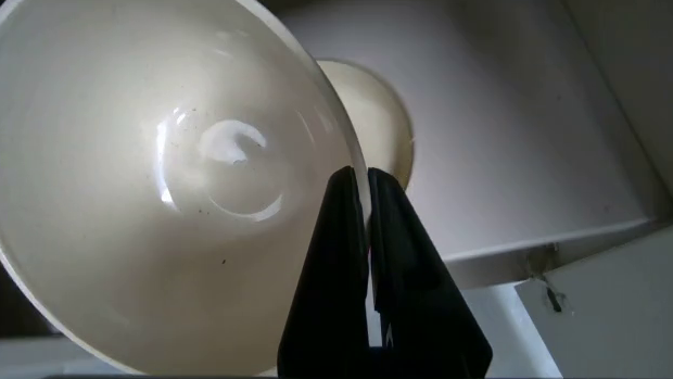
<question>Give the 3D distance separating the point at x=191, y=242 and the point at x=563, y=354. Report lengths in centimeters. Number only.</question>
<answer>40.3</answer>
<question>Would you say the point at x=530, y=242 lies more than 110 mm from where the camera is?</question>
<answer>yes</answer>
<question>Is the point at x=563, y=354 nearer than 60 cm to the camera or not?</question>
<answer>yes</answer>
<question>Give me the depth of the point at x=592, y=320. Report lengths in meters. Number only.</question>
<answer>0.285</answer>
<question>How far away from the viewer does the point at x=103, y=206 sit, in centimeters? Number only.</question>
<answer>17.2</answer>
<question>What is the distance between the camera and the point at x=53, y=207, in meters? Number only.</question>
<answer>0.157</answer>
